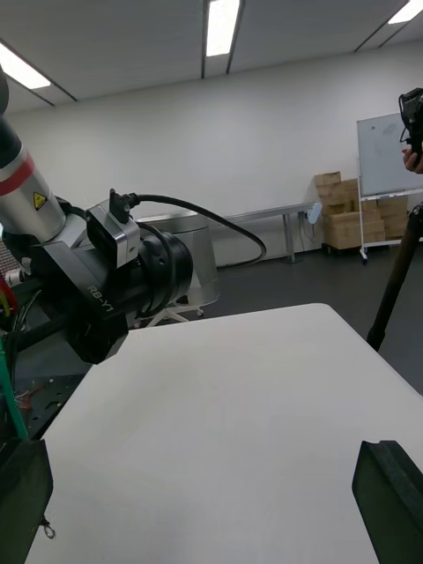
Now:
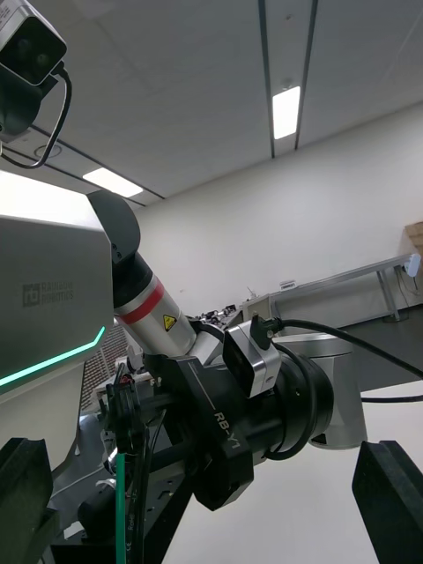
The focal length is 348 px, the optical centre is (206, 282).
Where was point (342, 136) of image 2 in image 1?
[274, 70]
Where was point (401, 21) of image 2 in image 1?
out of view
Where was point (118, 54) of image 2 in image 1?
out of view
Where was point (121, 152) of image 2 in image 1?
[22, 25]
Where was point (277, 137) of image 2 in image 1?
[209, 54]
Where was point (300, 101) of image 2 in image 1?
[238, 18]
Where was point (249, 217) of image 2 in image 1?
[170, 139]
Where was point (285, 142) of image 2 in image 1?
[216, 62]
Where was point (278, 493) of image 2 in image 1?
[156, 392]
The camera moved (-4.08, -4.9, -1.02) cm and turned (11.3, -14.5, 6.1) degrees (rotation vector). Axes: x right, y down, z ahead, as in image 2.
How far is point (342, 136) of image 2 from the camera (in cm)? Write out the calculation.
Match in image 1: (274, 70)
Lens distortion: small
Without the rotation = (274, 70) rotated by (-11.3, 14.5, -6.1) degrees = (341, 133)
Shift in y = 133 - 136 = -3 px, too small to triangulate
Depth by eye: about 498.3 cm
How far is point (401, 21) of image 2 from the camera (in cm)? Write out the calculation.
Match in image 1: out of view, so can't triangulate
Depth by eye: about 280.0 cm
